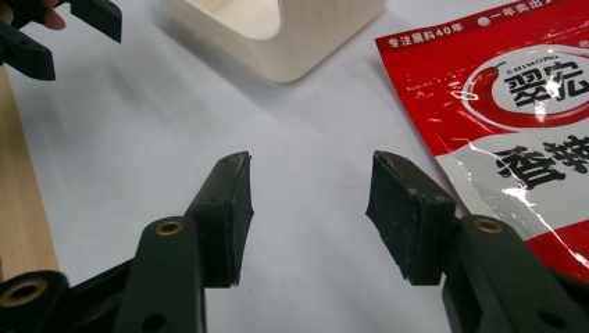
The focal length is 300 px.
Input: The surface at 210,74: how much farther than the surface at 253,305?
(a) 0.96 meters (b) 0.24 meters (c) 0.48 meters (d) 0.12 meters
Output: d
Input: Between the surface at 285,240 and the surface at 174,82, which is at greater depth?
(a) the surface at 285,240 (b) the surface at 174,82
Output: b
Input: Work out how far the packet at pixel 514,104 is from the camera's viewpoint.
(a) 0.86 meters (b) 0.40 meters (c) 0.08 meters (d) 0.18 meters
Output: d
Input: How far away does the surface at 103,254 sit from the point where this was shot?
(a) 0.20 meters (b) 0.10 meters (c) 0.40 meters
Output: a
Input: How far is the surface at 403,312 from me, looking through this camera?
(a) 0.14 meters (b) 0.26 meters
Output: a
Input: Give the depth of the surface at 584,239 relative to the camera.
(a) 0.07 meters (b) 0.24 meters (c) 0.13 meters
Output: c
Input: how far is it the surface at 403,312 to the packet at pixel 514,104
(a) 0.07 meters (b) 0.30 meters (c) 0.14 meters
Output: c
